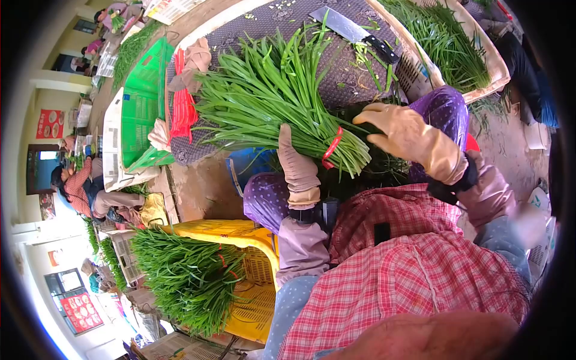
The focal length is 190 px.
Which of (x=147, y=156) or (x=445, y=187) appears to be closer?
(x=445, y=187)

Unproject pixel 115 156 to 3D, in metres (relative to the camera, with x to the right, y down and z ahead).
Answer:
(-1.365, -0.158, 1.039)

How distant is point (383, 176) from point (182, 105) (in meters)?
0.664

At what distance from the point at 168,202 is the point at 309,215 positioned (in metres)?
1.147

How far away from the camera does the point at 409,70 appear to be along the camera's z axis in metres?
0.435

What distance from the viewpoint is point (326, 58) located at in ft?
1.235

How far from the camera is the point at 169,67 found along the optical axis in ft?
1.823

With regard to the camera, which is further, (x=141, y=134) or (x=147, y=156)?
(x=141, y=134)

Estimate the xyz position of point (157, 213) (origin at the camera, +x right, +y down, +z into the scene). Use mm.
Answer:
(-942, 283, 1152)

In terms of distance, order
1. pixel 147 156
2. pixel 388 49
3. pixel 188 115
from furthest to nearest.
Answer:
pixel 147 156 > pixel 188 115 > pixel 388 49

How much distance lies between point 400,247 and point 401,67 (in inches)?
24.55

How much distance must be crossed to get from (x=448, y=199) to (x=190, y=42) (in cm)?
93.6

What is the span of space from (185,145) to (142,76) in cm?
87.6

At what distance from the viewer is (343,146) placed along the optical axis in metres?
0.354

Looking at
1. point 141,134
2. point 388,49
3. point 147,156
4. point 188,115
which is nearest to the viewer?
point 388,49

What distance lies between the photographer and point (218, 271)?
78.6 centimetres

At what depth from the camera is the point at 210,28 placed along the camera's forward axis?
53.9 cm

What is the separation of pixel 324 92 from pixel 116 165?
5.119 feet

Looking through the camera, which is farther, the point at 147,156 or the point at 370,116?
the point at 147,156

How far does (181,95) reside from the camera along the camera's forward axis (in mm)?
505

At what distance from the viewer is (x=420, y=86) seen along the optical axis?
426 millimetres

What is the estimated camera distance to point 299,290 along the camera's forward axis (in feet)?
0.828

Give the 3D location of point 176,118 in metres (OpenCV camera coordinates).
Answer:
(-0.344, -0.185, 0.512)
